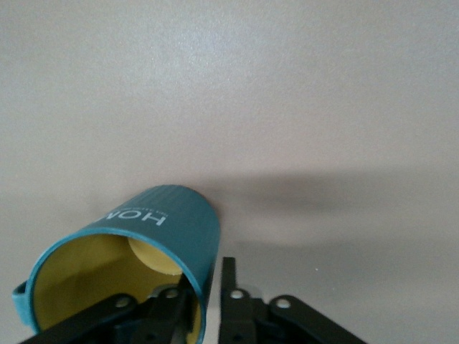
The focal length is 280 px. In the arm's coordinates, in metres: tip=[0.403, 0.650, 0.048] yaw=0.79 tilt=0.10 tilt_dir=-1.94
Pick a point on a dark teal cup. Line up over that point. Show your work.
Dark teal cup: at (165, 229)
Where the gripper would land: (213, 274)
Gap right in the image ~ -0.018 m
Gap up in the image ~ 0.038 m
Image right, in the arm's axes = (cos(yaw), sin(yaw)) = (cos(0.79), sin(0.79)) = (0.704, 0.710)
Image up, in the arm's axes = (-sin(yaw), cos(yaw)) = (-0.710, 0.704)
Move = gap right * image right + gap up * image up = -0.018 * (0.704, 0.710) + 0.038 * (-0.710, 0.704) = (-0.040, 0.014) m
Target = tip + move = (0.403, 0.650) + (-0.040, 0.014) = (0.363, 0.664) m
Distance to move = sqrt((-0.040)**2 + 0.014**2) = 0.042 m
Lined up to begin with (within 0.02 m)? 0.042 >= 0.02, so no
